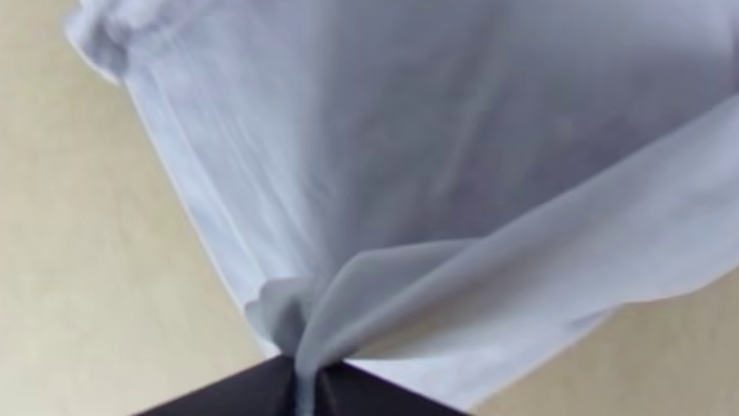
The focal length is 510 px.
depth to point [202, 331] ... 16.8 centimetres.
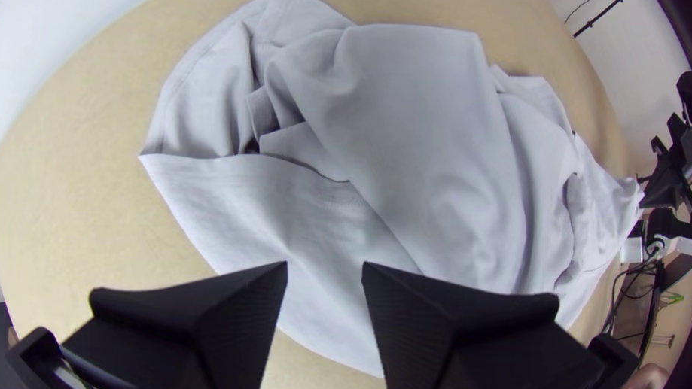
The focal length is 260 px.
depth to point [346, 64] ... 16.2 centimetres.
